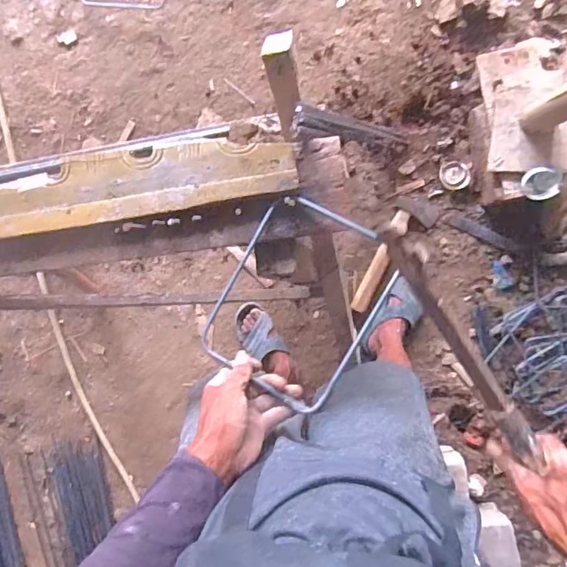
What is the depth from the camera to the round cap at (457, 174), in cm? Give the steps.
Opposite edges: (438, 175), (471, 175)
Physical size across the line of sight ≈ 9.0 cm
Size in the image = 471 - 438 = 33 px
Focal length ≈ 460 px
Distance = focal length * physical size / size in the image = 460 * 9.0 / 33 = 125.5 cm
